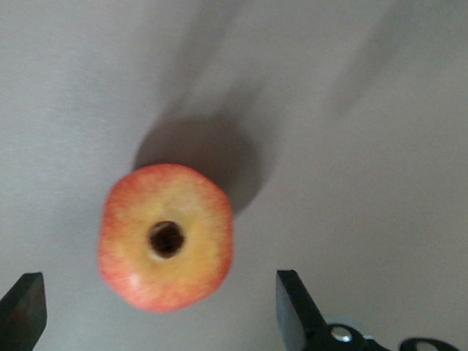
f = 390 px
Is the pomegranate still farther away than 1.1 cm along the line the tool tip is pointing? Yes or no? Yes.
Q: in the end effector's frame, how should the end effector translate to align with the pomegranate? Right 0.0 cm, then up 0.8 cm.
